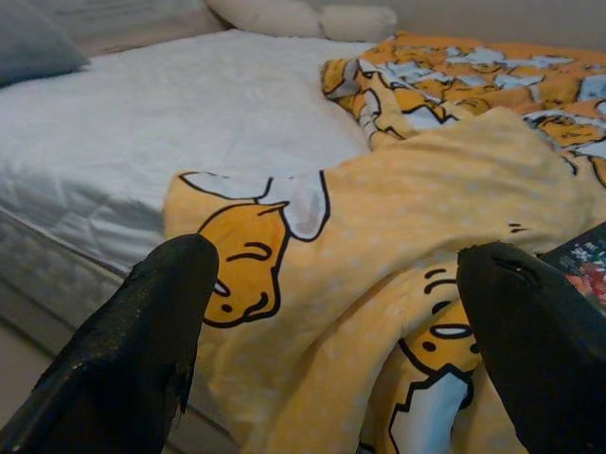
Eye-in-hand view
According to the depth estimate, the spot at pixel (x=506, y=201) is 38.6 cm from the camera.
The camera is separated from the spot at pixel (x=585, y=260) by 35.0 cm.
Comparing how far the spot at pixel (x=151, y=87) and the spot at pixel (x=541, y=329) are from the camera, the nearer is the spot at pixel (x=541, y=329).
